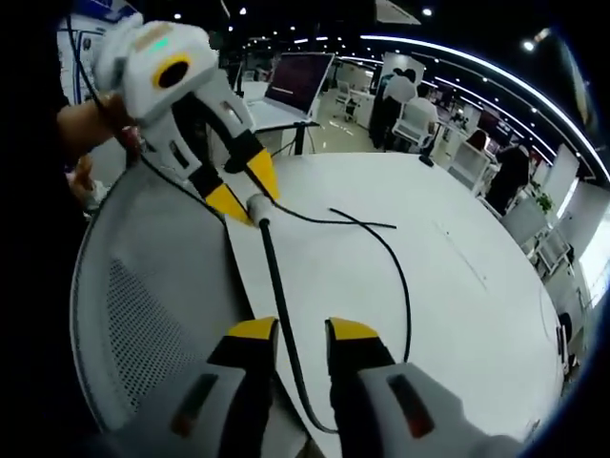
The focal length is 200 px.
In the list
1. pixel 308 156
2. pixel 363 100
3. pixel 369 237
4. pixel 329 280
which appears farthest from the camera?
pixel 363 100

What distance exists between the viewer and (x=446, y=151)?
4.057m

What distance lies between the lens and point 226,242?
394 mm

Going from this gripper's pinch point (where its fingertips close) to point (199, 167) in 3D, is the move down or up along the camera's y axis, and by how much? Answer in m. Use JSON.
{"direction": "up", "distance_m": 0.112}

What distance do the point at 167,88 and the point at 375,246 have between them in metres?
0.456

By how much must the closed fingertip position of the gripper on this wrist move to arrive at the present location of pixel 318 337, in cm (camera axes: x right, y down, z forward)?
(1.7, 10.5, 16.1)

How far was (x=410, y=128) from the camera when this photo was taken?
242.6cm

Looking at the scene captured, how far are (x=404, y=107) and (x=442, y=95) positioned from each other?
1.035m

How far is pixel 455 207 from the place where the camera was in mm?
659

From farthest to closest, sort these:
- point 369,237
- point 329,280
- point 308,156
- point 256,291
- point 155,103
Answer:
point 308,156 → point 369,237 → point 329,280 → point 256,291 → point 155,103

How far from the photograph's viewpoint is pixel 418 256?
1.440 ft

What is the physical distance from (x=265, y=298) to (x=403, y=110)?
3174 millimetres

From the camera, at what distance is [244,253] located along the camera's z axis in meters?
0.376

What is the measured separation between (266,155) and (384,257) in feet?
1.181

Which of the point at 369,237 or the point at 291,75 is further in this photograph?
the point at 291,75

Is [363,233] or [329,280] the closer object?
[329,280]

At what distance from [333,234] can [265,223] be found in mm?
311

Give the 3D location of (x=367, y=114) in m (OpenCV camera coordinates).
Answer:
(1.379, -2.615, 3.777)

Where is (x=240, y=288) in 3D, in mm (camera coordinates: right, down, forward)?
(-114, 101, 333)

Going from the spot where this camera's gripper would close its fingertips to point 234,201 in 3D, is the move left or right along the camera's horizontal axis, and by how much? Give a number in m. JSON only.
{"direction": "left", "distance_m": 0.061}

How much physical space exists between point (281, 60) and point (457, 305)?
1.047 meters

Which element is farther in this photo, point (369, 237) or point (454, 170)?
point (454, 170)

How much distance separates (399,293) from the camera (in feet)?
1.180

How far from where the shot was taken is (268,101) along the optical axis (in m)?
0.712

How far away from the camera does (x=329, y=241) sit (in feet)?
1.421

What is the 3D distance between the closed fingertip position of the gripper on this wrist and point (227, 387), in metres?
0.084

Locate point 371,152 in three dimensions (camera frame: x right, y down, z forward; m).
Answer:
(1.113, -1.343, 3.090)
